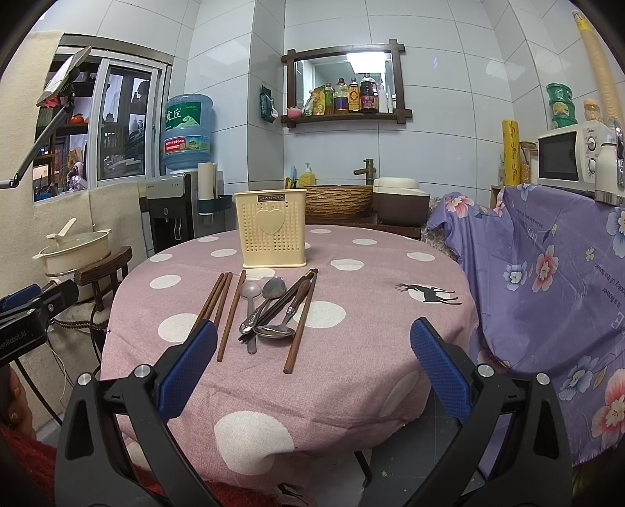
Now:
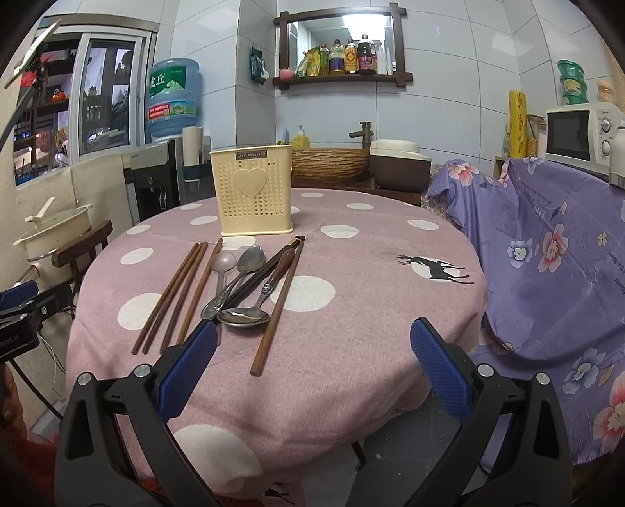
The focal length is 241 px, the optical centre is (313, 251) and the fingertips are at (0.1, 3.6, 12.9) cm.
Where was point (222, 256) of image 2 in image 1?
[248, 285]
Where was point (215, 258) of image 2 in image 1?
[242, 286]
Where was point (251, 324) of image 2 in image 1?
[280, 336]
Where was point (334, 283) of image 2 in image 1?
[344, 307]
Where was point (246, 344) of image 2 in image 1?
[277, 352]
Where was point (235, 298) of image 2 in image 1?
[265, 318]
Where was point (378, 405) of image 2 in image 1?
[383, 399]
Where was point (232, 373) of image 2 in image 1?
[268, 372]
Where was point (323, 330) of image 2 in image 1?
[337, 341]
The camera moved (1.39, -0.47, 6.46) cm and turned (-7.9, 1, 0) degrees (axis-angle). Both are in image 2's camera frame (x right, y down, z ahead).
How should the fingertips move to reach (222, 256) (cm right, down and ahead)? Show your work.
Match in image 1: (248, 285)
Lens distortion: too large to triangulate
Depth ≈ 31.0 cm
Right of the camera ≈ -12.3 cm
Down from the camera ≈ 0.6 cm
Offset = (right, down, depth) - fingertips = (-12.3, 0.6, 31.0) - (0.1, 3.6, 12.9) = (-12.4, -3.0, 18.1) cm
Between the fingers? no
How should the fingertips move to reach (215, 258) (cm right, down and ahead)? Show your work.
Match in image 1: (242, 286)
Lens distortion: too large to triangulate
Depth ≈ 31.1 cm
Right of the camera ≈ -13.4 cm
Down from the camera ≈ 0.9 cm
Offset = (right, down, depth) - fingertips = (-13.4, 0.9, 31.1) - (0.1, 3.6, 12.9) = (-13.5, -2.7, 18.2) cm
Between the fingers? no
